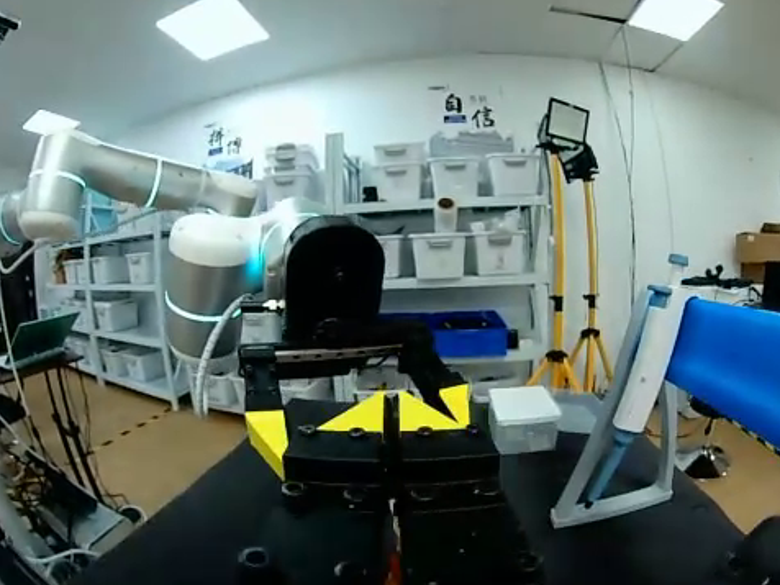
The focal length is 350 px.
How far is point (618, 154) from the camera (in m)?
2.094
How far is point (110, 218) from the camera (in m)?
2.598
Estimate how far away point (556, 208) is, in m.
1.608
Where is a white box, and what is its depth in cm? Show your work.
Location: (439, 254)
Edge pixels: (413, 255), (464, 255)
Apparent size = 464 - 413 = 51 px
Actual size ≈ 25.7 cm
Depth = focal length · actual size / apparent size = 350 · 25.7 / 51 = 176.4 cm
